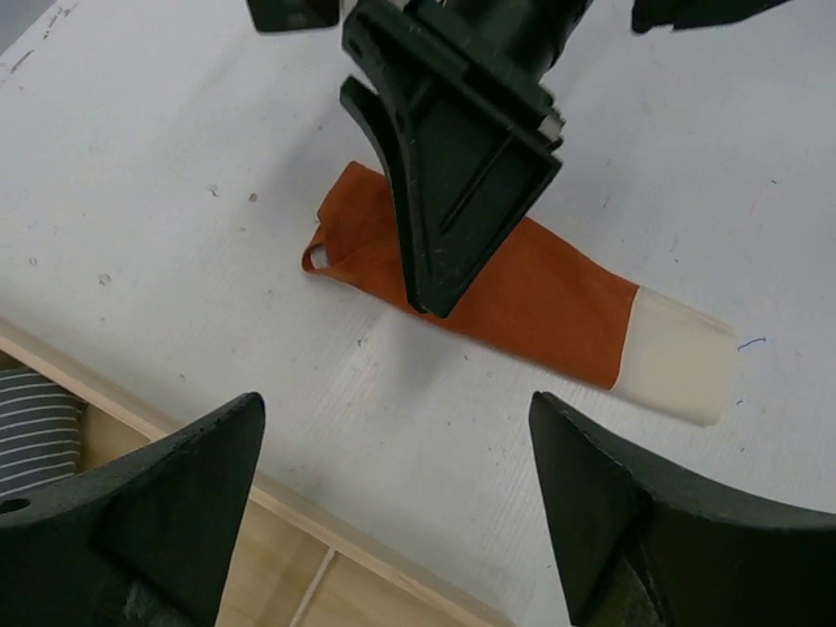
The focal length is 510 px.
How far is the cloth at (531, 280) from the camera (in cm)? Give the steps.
Real size: about 8.9 cm
Endpoints: (505, 350), (550, 233)
Apparent size = sqrt((550 - 505)^2 + (350 - 233)^2) = 125 px
Distance from the camera = focal length * real size / apparent size = 510 * 8.9 / 125 = 36.3 cm
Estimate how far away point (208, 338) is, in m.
0.32
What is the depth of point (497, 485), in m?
0.32
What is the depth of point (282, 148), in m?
0.36
